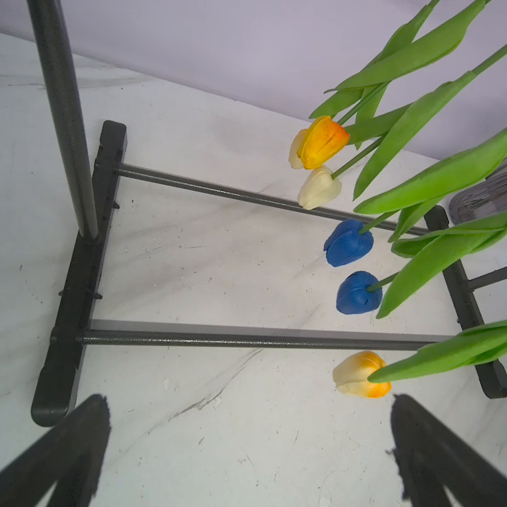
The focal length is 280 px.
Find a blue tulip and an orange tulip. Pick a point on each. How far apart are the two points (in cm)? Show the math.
Blue tulip: pixel (353, 301), depth ≈ 25.1 cm
Orange tulip: pixel (320, 141), depth ≈ 24.0 cm
Difference across the image ≈ 13.2 cm
Depth difference = 25.1 - 24.0 = 1.1 cm
Distance = √(difference across the image² + depth difference²) = √(13.2² + 1.1²) = 13.2 cm
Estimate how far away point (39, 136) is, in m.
0.340
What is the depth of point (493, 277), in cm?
44.4
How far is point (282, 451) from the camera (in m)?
0.298
